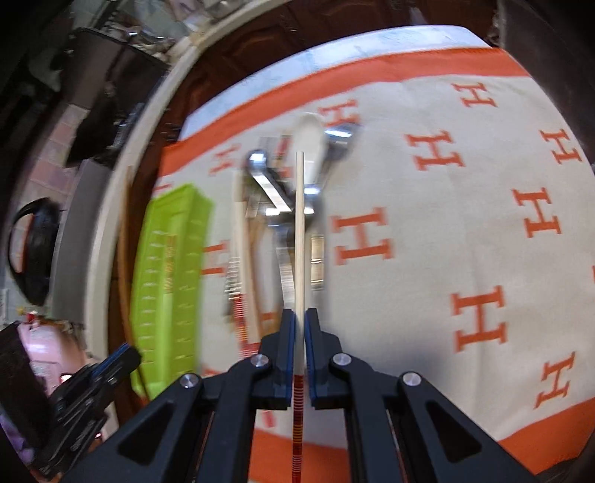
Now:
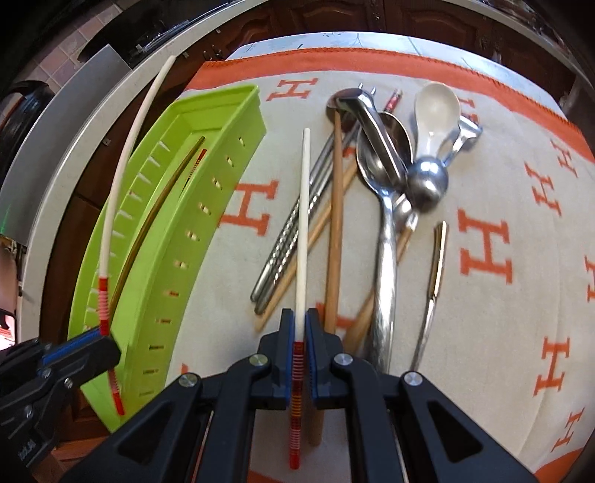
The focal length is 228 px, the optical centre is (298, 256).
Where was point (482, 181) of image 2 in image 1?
[355, 181]
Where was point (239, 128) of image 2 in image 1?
[191, 216]
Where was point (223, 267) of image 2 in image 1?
[209, 301]
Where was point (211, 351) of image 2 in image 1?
[214, 352]
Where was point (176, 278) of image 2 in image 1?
[185, 315]
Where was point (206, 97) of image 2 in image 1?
[169, 195]
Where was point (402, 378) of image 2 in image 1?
on the gripper
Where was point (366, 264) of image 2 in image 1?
[275, 278]
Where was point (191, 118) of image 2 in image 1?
[168, 208]
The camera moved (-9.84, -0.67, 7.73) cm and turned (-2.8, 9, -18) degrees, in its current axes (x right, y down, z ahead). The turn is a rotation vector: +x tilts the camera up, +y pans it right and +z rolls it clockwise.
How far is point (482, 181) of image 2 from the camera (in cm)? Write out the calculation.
Match in image 1: (355, 181)
Lens distortion: too large to triangulate
Depth ≈ 12.5 cm
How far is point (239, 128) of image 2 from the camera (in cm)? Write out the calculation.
Match in image 1: (191, 216)
Lens distortion: too large to triangulate
Depth ≈ 14.8 cm
